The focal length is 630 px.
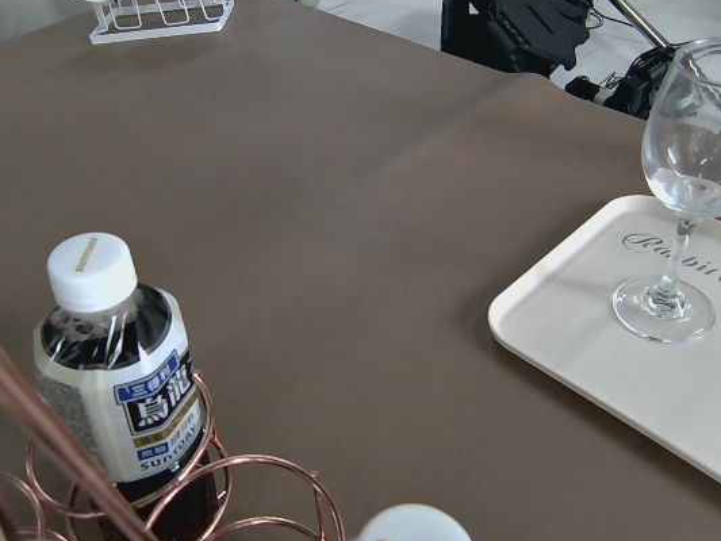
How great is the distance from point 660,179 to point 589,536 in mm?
213

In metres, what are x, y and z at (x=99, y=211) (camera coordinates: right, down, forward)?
(-0.277, -0.062, 0.657)

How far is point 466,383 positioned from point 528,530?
108mm

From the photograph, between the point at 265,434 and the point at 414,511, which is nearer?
the point at 414,511

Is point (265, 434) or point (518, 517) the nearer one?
point (518, 517)

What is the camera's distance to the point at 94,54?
99.6cm

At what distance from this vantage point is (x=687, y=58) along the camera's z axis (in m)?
0.356

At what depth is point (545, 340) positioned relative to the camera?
0.464m

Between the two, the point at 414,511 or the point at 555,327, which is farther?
the point at 555,327

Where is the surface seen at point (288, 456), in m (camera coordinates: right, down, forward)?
(-0.047, 0.123, 0.416)

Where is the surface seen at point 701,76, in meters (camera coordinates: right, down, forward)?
(0.192, -0.110, 0.353)

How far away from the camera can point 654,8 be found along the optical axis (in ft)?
3.742

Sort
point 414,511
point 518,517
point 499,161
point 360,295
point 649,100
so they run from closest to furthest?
point 414,511
point 518,517
point 360,295
point 499,161
point 649,100

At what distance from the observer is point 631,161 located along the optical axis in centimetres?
62.0

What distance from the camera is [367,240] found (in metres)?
0.574

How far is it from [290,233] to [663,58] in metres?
0.500

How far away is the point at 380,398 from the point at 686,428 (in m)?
0.196

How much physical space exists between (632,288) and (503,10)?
0.489 m

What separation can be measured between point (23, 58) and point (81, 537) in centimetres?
90.2

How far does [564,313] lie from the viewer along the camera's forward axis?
18.96 inches

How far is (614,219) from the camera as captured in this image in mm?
556

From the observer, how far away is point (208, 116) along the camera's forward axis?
79.1 cm

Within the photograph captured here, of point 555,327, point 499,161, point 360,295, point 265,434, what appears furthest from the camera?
point 499,161
